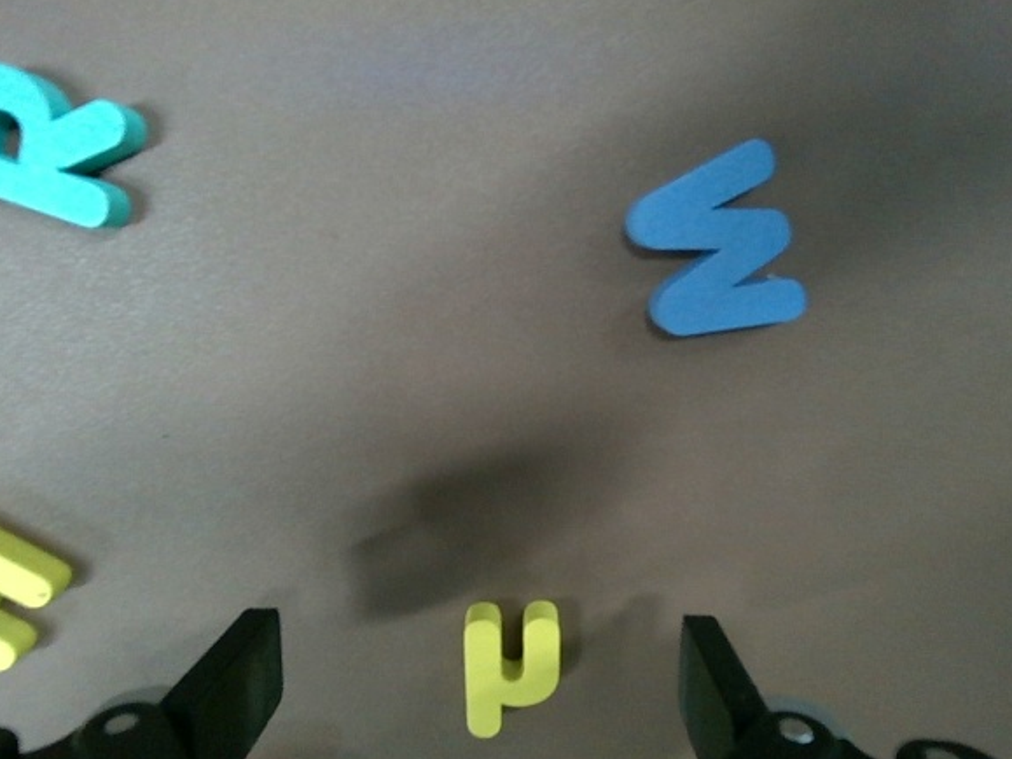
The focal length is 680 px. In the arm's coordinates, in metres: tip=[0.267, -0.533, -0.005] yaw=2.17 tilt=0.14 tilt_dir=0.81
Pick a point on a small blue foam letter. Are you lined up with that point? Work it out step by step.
Small blue foam letter: at (67, 142)
Spot straight below the gripper: (482, 646)
Error right in the image ≈ -0.078 m
Error up in the image ≈ 0.118 m
Image right, in the arm's axes = (cos(yaw), sin(yaw)) = (cos(2.17), sin(2.17)) = (-0.564, 0.826)
Image up, in the arm's axes = (-sin(yaw), cos(yaw)) = (-0.826, -0.564)
Move = error right × image right + error up × image up = -0.078 × (-0.564, 0.826) + 0.118 × (-0.826, -0.564) = (-0.053, -0.131) m
Goal = tip + move = (0.267, -0.533) + (-0.053, -0.131) = (0.214, -0.664) m
Distance to move = √((-0.053)² + (-0.131)²) = 0.141 m
Lined up (within 0.02 m)? 0.141 ≥ 0.02, so no
